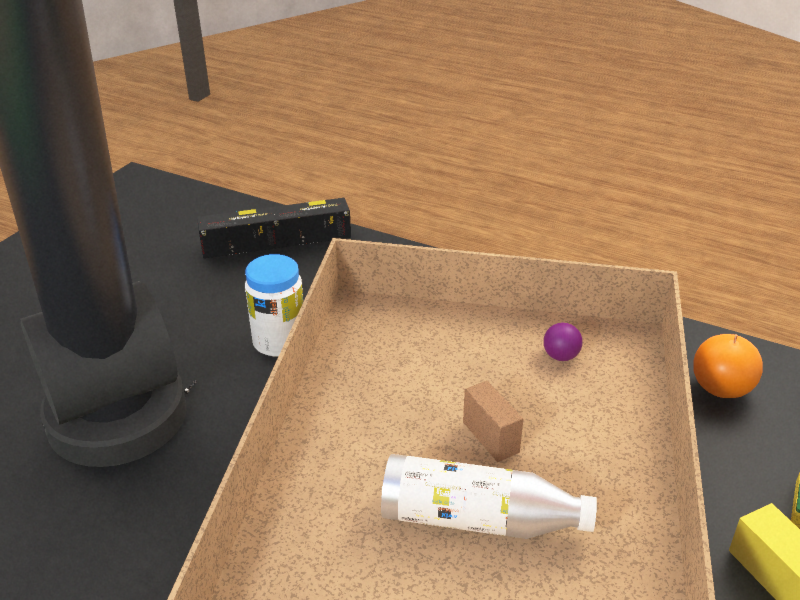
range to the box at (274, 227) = 1149 mm.
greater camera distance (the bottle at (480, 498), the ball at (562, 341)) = The ball.
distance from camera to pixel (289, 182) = 2981 mm.
